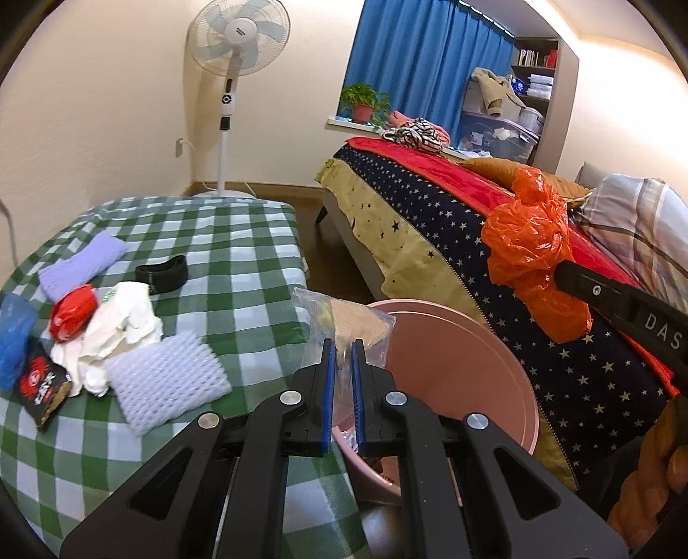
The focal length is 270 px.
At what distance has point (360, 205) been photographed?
731 mm

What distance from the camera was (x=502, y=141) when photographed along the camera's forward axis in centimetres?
164.8

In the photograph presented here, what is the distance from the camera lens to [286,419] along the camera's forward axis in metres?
0.072

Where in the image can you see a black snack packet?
(41,384)

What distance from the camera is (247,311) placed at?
0.809 feet

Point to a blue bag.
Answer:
[14, 339]

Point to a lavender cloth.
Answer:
(82,266)

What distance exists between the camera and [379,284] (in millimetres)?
613

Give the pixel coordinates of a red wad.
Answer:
(72, 311)

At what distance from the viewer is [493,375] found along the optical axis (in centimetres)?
29.1

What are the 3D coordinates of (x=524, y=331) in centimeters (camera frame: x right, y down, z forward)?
(22.1, 6.2, 26.4)

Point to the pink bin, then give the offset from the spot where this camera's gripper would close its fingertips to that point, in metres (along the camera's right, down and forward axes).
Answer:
(456, 370), offset (0.160, 0.092, 0.207)

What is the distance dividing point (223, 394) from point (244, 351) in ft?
0.153

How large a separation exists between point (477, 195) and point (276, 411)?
44.3cm

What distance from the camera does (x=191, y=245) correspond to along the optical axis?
12.78 inches

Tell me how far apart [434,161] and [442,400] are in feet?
1.892

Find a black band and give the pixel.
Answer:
(163,273)

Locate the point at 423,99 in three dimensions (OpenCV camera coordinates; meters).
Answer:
(0.692, -1.569, 1.833)

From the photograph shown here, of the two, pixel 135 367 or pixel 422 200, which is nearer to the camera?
pixel 135 367

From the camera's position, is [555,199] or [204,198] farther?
[204,198]

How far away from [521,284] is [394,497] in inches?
6.78

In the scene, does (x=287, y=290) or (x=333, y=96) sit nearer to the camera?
(x=287, y=290)

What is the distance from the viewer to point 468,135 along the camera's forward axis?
1.993 metres
